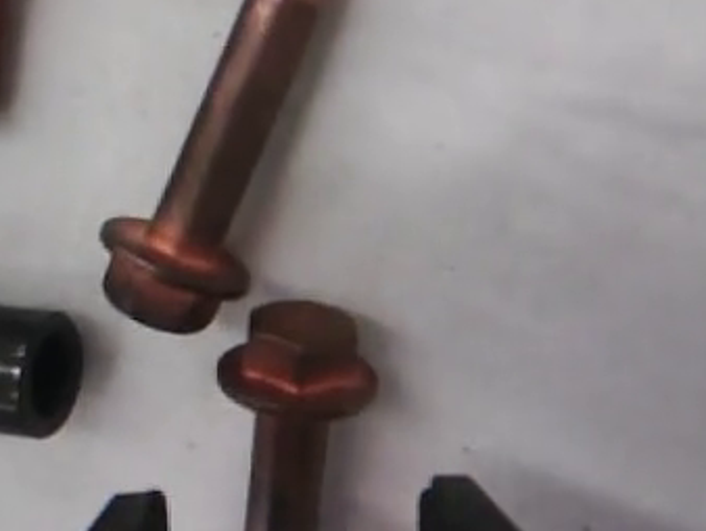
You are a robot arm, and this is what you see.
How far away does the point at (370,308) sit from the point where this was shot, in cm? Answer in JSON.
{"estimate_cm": 13.4}

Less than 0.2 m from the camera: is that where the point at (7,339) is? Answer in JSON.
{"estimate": true}

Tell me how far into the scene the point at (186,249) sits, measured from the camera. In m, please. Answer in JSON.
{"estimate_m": 0.123}

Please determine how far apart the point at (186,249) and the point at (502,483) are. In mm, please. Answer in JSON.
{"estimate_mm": 51}

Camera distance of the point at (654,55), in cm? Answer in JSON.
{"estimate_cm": 12.1}

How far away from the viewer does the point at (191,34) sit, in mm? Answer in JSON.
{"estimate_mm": 132}

